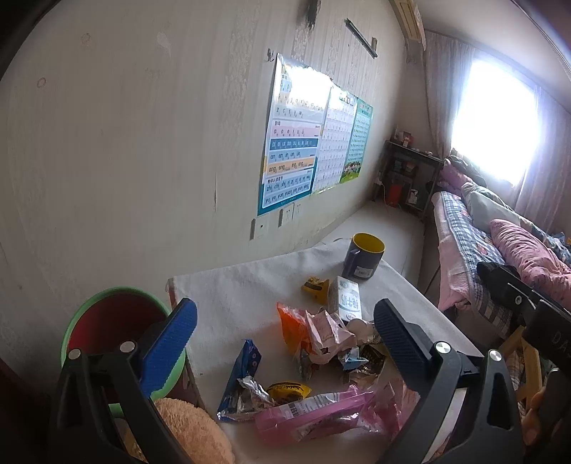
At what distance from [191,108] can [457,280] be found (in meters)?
0.886

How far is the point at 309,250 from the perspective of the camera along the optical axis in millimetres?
573

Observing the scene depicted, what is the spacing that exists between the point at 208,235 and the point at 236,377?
0.477m

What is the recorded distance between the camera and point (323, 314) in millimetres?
312

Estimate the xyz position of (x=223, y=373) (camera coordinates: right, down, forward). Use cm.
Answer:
(-9.2, 19.7, 27.3)

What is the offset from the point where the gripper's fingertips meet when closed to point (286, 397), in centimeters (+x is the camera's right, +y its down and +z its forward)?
(0.1, 16.9, 10.3)

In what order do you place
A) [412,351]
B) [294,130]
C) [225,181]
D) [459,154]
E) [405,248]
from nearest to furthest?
[412,351] → [225,181] → [294,130] → [405,248] → [459,154]

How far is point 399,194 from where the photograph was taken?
2226 millimetres

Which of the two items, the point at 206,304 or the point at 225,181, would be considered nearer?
the point at 206,304

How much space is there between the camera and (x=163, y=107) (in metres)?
0.350

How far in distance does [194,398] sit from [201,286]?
0.229 m

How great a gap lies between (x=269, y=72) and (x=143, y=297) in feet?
2.222

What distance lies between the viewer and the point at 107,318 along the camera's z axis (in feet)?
1.002

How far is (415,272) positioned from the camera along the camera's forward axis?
130.8 centimetres

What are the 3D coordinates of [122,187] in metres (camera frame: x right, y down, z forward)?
(-0.345, -0.112, 0.359)

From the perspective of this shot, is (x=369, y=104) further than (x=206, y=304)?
Yes

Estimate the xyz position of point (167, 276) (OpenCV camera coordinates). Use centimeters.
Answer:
(-34.2, 10.3, 56.3)

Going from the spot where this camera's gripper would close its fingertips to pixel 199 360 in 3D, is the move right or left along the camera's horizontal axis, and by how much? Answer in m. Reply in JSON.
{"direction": "left", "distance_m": 0.132}

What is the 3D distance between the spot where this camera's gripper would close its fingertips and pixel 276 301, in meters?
0.298

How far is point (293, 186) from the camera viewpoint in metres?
0.925

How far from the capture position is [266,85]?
541mm

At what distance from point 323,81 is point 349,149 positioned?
0.589 metres

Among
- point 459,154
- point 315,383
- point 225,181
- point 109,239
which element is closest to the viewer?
point 315,383

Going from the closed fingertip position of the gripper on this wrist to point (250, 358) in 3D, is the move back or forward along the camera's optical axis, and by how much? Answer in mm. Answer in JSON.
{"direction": "forward", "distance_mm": 151}

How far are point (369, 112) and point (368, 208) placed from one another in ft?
3.437

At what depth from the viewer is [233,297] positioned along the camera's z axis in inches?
15.89

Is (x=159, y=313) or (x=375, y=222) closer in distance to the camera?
(x=159, y=313)
